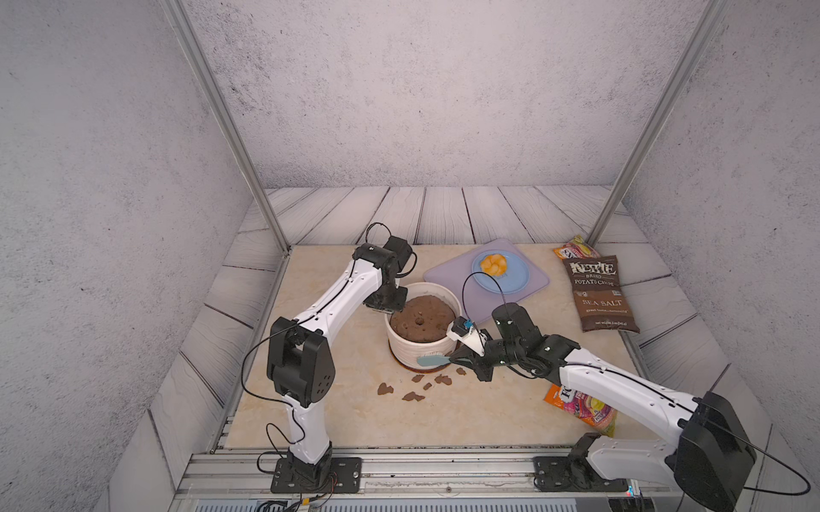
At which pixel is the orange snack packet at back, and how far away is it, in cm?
(576, 248), 118.0 cm
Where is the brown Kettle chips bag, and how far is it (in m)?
(594, 280), 1.073 m
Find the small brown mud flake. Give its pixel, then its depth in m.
(411, 395), 0.870 m
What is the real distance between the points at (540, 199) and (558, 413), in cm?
68.0
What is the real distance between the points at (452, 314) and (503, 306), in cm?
26.0
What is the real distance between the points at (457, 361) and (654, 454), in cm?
38.4
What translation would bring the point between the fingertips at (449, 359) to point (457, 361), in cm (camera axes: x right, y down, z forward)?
1.7, 0.2, -1.4
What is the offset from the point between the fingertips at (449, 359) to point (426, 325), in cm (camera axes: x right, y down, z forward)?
-5.2, -6.0, 11.1
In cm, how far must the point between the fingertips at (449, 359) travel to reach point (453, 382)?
16.1
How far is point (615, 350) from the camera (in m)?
0.956
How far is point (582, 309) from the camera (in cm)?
102.5
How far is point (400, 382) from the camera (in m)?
0.894
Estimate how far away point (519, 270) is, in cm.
113.5
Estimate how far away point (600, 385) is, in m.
0.510
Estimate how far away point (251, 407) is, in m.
0.850
